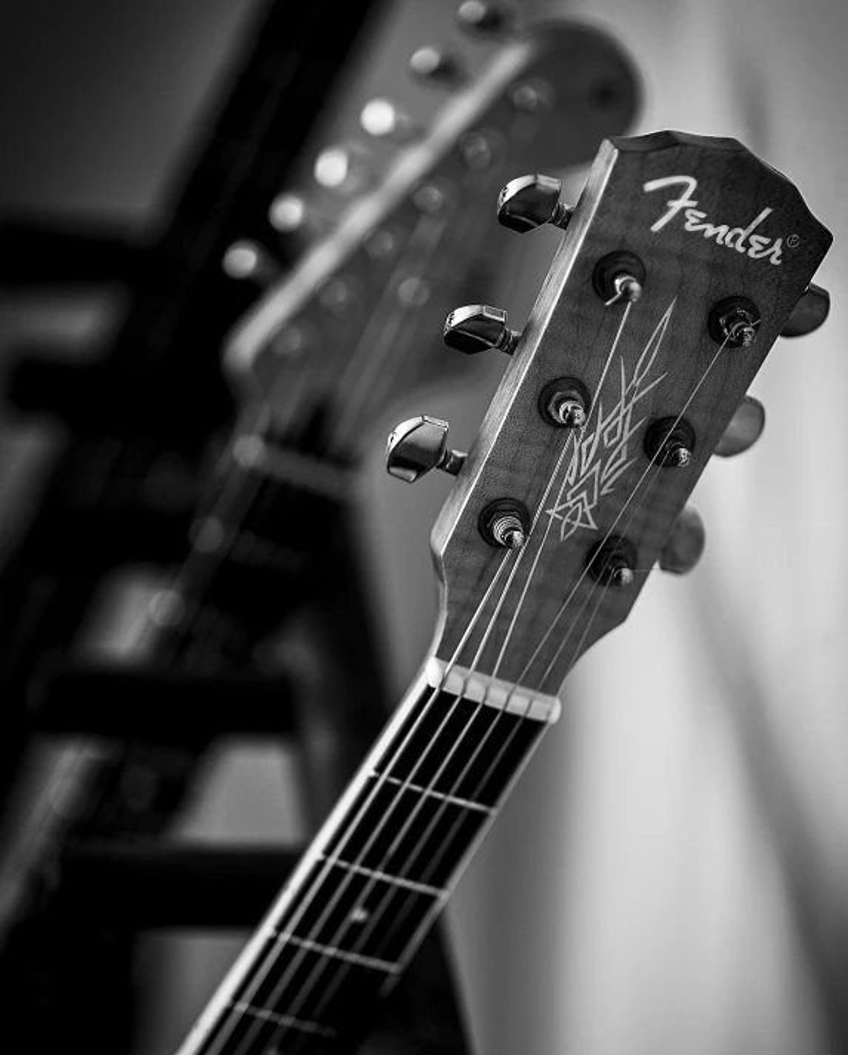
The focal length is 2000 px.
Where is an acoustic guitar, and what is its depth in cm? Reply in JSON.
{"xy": [534, 546], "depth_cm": 62.6}
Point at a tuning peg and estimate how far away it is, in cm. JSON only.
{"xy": [421, 449], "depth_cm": 60.4}
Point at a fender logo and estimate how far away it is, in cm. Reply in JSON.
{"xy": [715, 230], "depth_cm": 58.0}
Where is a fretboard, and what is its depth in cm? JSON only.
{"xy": [375, 872], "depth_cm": 69.1}
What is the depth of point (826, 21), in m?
0.67
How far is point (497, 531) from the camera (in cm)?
61.2
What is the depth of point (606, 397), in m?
0.60
